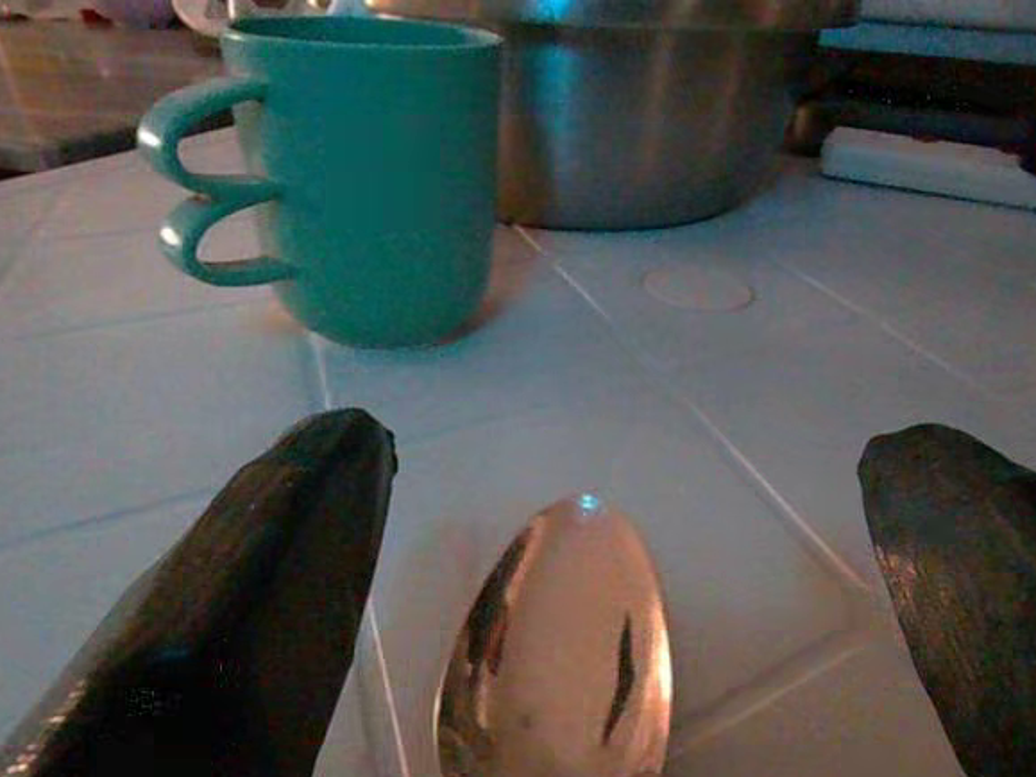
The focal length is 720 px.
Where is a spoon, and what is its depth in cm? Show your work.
Pixel: (555, 663)
Opposite edges: (455, 642), (672, 711)
Apparent span = sqrt((672 - 455)^2 + (711 - 642)^2) = 228 px
Physical span ≈ 3.9 cm
Distance from the camera = focal length * physical span / apparent span = 720 * 3.9 / 228 = 12.3 cm
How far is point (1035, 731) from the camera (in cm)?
6.8
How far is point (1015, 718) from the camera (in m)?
0.070
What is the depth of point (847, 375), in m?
0.245
